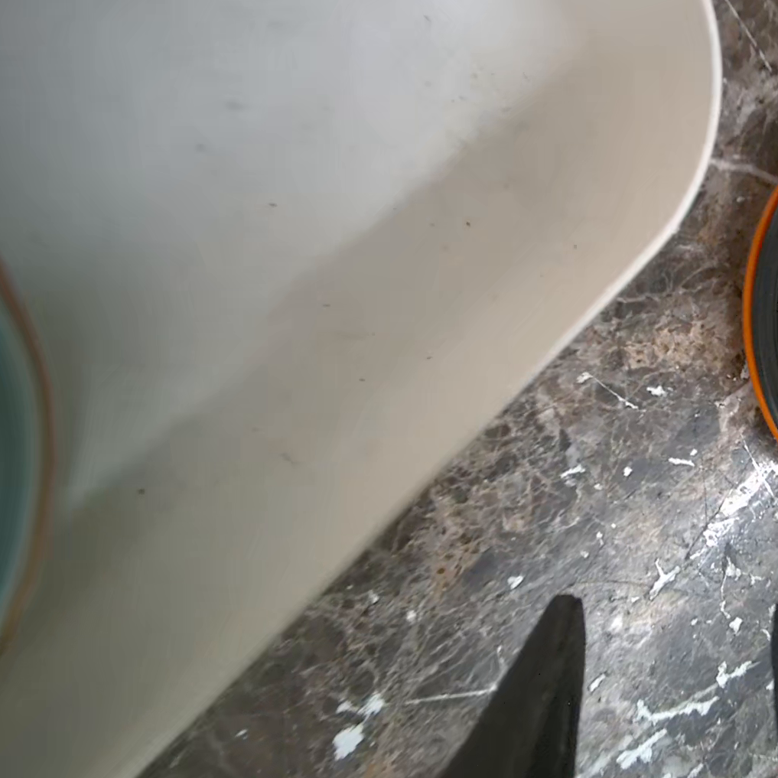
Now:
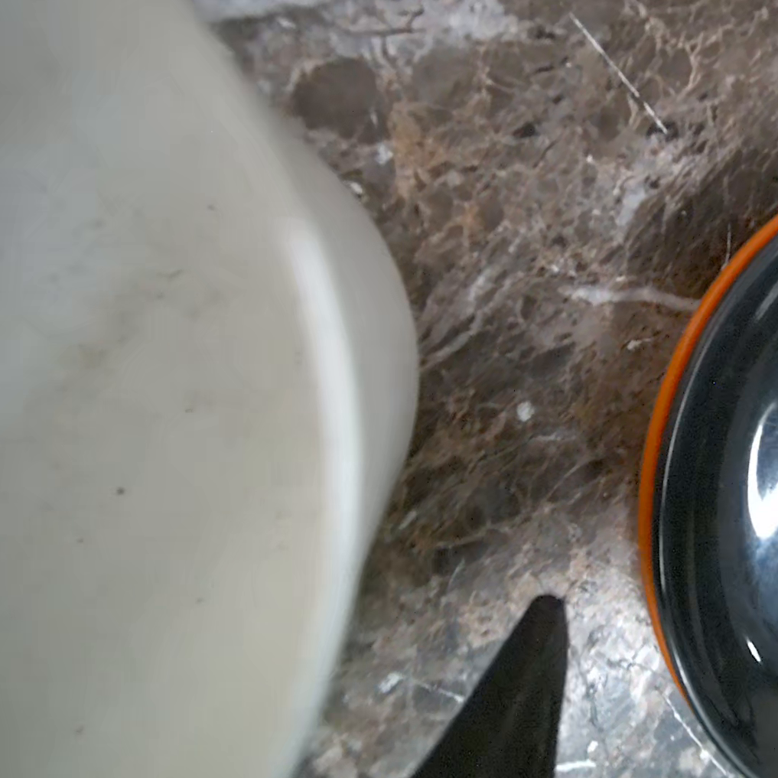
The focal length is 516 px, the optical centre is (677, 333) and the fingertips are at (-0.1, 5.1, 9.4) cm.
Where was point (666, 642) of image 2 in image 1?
[760, 375]
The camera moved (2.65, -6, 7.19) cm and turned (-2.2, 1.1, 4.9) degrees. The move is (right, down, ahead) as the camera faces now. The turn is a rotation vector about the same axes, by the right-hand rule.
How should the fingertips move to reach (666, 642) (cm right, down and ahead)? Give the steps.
In image 1: (760, 375)
Lens distortion: small
With the camera's turn undone = (760, 375) rotated by (2.2, -1.1, -4.9) degrees = (752, 348)
Parallax in y = 348 - 642 = -294 px
Pixels from centre = 348 - 333 = 15 px
Depth = (focal length * move down - pixels from centre * move ahead) / parallax = (516 * (-6) - 15 * 7.19) / (-294) = (-3096 - 107.85) / (-294) = -3203.85 / (-294) = 10.9 cm
Right of the camera ~ -0.2 cm
Down from the camera ~ 6.1 cm
Offset = (right, down, depth) - fingertips = (-0.2, 6.1, 10.9) - (-0.1, 5.1, 9.4) = (-0.1, 1.0, 1.5) cm
Would closing now pinch that exact spot? maybe
